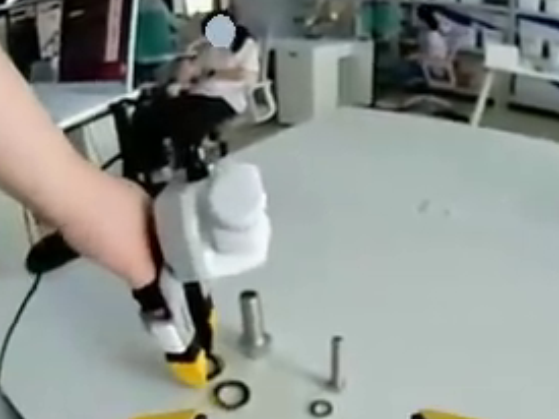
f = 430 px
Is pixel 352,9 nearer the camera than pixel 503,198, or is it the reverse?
pixel 503,198
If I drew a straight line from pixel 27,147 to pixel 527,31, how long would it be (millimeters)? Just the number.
5389
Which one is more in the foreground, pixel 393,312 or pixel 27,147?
pixel 27,147
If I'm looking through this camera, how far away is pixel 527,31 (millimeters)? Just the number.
4152
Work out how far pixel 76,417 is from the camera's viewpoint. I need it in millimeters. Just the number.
320
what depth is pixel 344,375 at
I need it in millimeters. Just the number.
362
